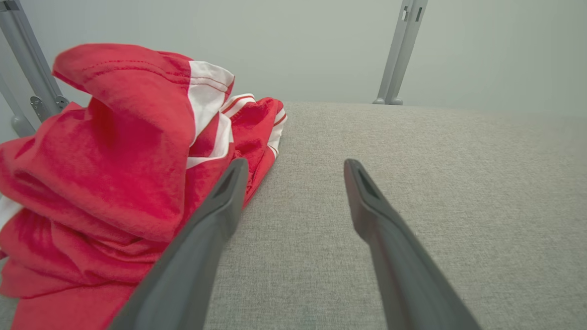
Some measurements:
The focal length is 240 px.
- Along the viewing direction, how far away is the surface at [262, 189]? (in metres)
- 0.231 metres
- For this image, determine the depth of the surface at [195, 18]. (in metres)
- 0.532 metres
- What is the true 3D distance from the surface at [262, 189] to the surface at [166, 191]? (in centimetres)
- 10.3 centimetres
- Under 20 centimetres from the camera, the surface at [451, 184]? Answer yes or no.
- no
